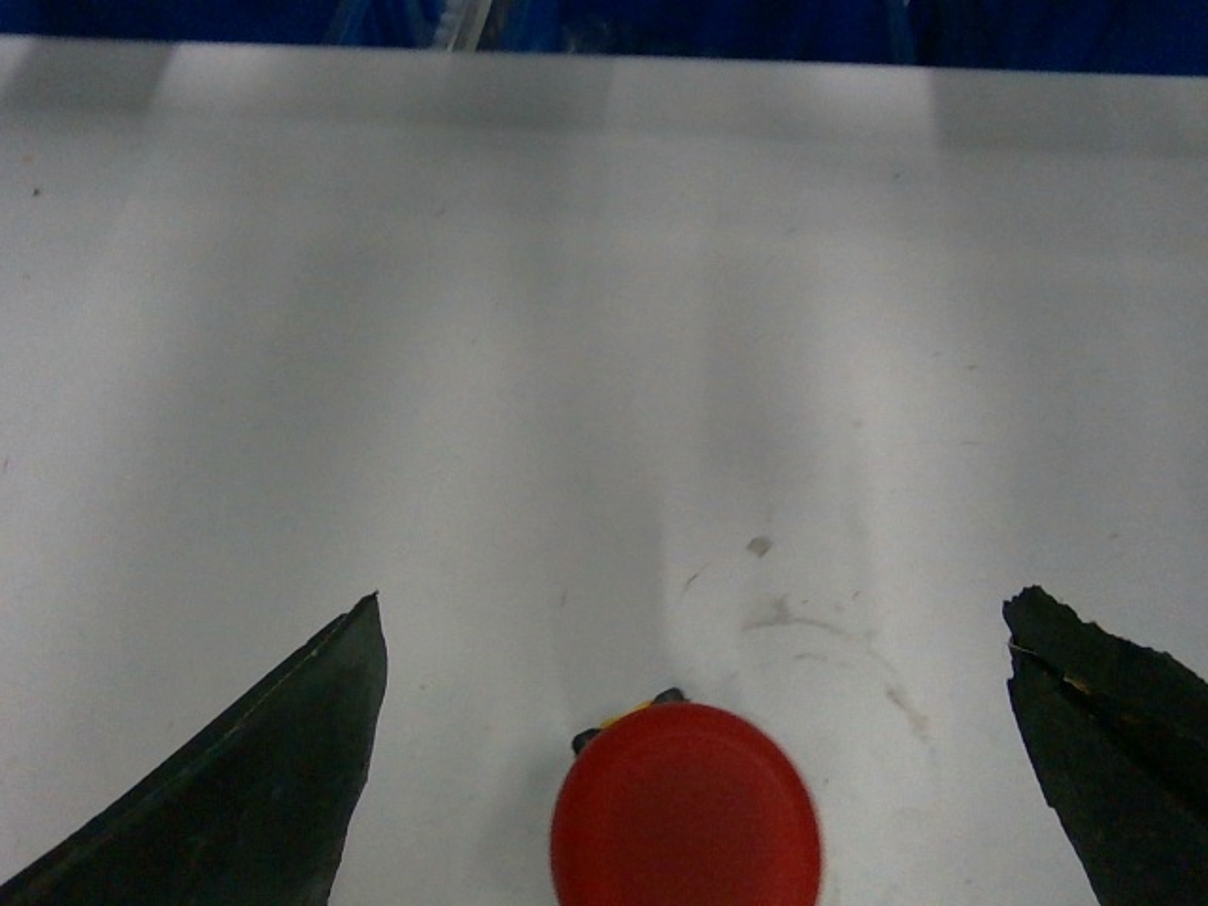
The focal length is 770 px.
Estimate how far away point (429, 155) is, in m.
0.24
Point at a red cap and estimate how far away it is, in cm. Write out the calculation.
Location: (687, 808)
Endpoints: (557, 797), (810, 797)
Size in pixels = 810 - 557 = 253 px
Actual size ≈ 3.5 cm
Distance = focal length * actual size / size in pixels = 770 * 3.5 / 253 = 10.7 cm
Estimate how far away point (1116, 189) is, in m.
0.23
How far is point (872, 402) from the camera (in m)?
0.21
